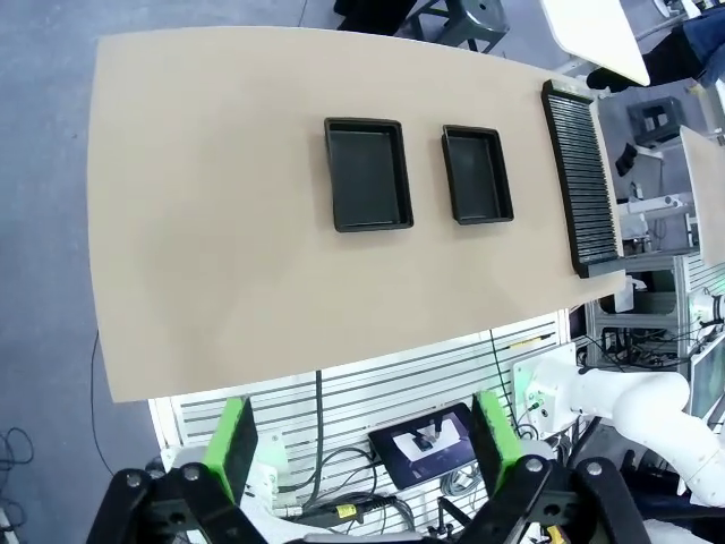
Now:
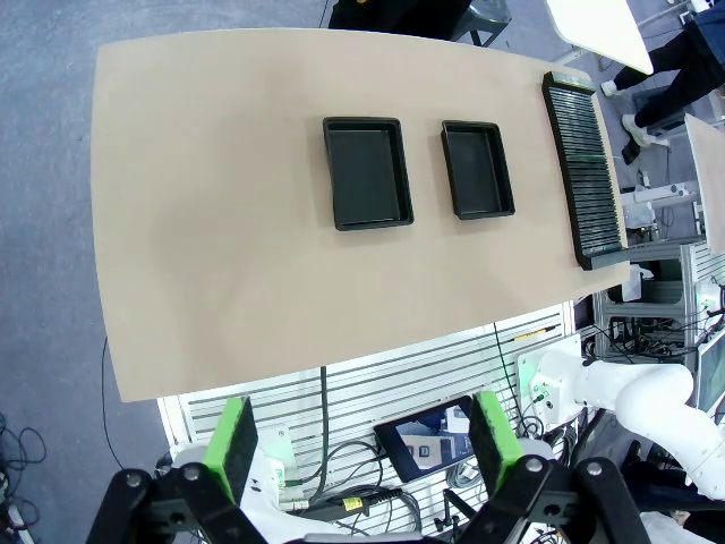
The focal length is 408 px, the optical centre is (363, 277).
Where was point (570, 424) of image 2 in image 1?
[564, 433]
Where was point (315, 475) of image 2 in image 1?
[309, 481]
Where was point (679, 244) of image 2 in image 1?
[672, 255]
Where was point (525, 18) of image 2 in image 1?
[522, 28]
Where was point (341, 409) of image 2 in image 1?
[336, 415]
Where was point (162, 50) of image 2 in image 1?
[164, 45]
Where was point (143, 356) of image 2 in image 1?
[135, 356]
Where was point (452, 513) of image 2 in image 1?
[446, 521]
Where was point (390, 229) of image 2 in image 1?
[389, 232]
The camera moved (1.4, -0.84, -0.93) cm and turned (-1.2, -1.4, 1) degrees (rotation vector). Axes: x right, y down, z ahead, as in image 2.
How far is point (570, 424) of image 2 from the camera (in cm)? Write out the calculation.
Match in image 1: (564, 433)
Lens distortion: too large to triangulate
Estimated depth ≈ 102.8 cm
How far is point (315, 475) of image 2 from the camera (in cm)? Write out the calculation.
Match in image 1: (309, 481)
Lens distortion: too large to triangulate
Estimated depth ≈ 76.8 cm
